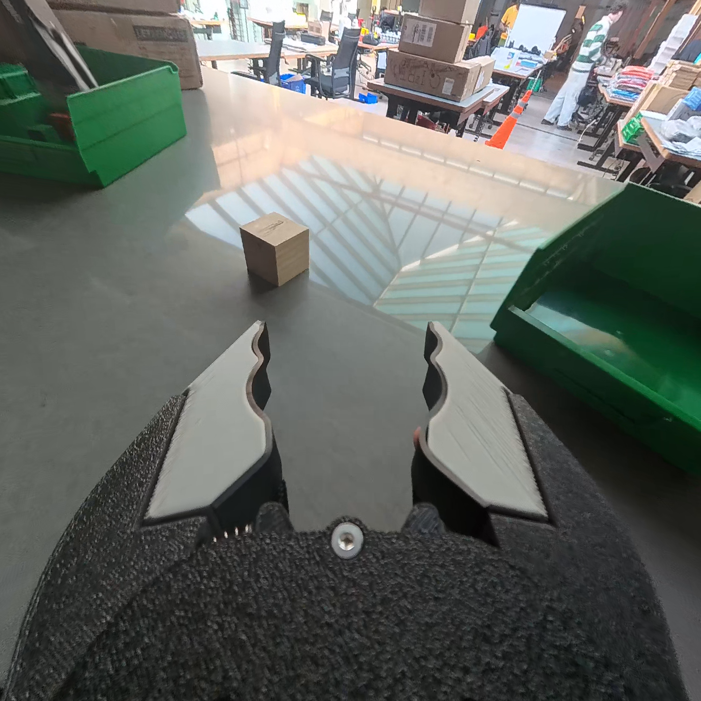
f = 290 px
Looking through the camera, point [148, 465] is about 6.8 centimetres away.
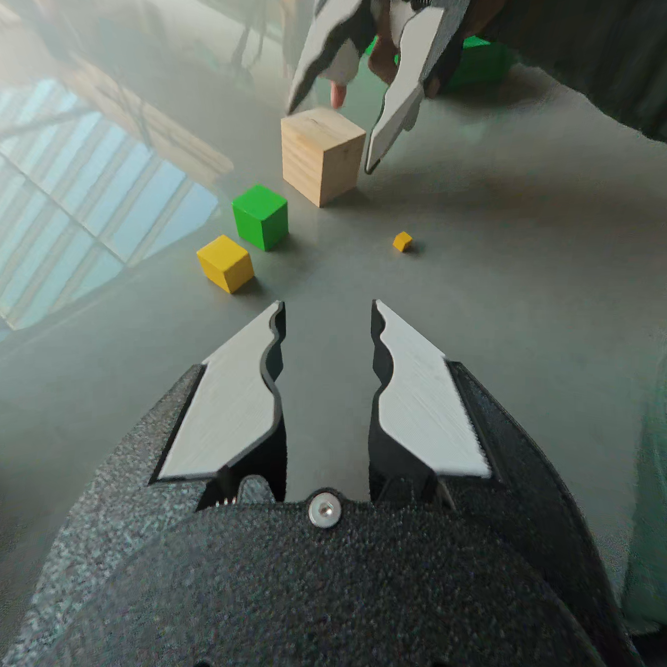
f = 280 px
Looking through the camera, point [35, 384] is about 16.0 centimetres away.
